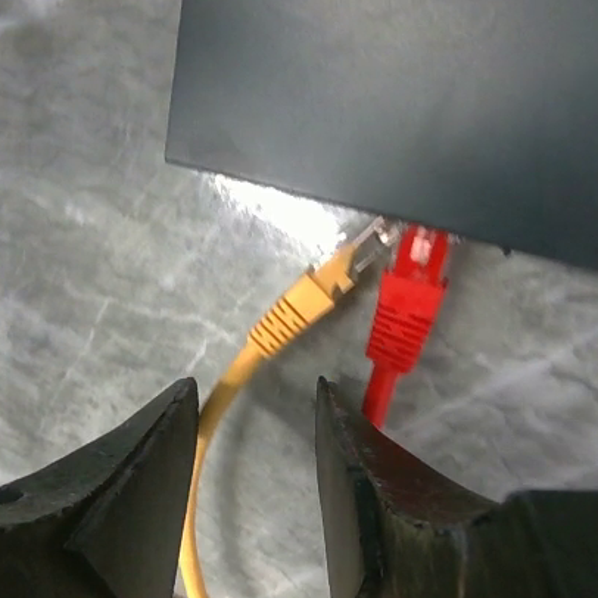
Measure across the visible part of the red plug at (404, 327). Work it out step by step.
Real size ≈ 1.2 cm
Edges: (375, 317), (428, 335)
Size in the image = √((428 − 375)² + (335 − 317)²) = 56 px
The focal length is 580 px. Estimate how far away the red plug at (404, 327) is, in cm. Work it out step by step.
Distance from the camera = focal length × real size / size in the image = 580 × 1.2 / 56 = 12.4 cm
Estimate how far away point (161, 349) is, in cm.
17.1
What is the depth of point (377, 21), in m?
0.10
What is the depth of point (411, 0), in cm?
9.7
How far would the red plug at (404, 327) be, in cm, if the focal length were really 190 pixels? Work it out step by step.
Distance from the camera = focal length × real size / size in the image = 190 × 1.2 / 56 = 4.1 cm
